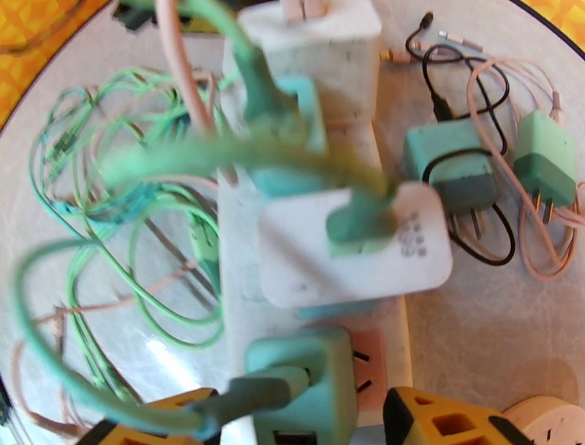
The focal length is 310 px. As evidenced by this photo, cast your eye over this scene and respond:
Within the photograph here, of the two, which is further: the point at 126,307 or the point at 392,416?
the point at 126,307

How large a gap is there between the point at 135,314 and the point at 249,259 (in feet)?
0.307

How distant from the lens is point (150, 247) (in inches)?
6.76

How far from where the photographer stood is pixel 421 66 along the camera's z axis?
178 mm

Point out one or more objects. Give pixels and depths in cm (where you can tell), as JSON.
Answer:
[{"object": "white strip", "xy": [238, 308], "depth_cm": 12.7}, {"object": "wide adapter", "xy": [307, 263], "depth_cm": 7.9}, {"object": "teal plug", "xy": [300, 370]}]

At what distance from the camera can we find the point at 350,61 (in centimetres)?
9.6

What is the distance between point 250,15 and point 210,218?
4.11 inches

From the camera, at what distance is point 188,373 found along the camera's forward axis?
0.152m

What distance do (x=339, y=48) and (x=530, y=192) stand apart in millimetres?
134

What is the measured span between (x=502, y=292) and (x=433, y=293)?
0.144 feet

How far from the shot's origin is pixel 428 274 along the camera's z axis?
0.074 m

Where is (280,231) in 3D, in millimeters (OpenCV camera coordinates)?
(-6, -2, 82)

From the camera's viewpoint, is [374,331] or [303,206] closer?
[303,206]

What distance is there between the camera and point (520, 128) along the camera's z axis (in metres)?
0.139

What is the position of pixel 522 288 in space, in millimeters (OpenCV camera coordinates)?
(126, 28, 139)

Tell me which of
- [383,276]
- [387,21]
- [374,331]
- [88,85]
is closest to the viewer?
[383,276]

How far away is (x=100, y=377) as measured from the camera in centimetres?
15.2

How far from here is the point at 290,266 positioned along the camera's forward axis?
80mm
